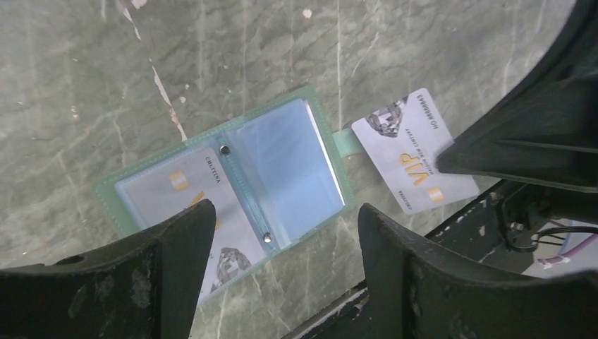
Give the coordinates of the white VIP credit card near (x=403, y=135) relative to where the fingertips meet when the gripper is closed, in mm, camera axes x right, y down, z forward.
Answer: (76, -41, 53)
